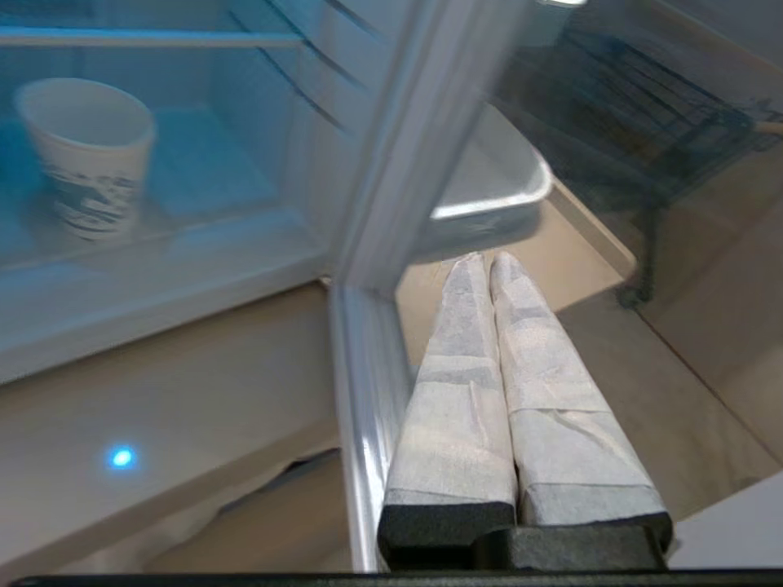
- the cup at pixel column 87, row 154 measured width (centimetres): 8.0
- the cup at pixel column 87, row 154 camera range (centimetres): 36.3
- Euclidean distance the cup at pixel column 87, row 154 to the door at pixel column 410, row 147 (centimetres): 22.1
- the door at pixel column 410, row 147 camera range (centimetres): 37.8
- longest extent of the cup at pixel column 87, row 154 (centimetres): 11.5
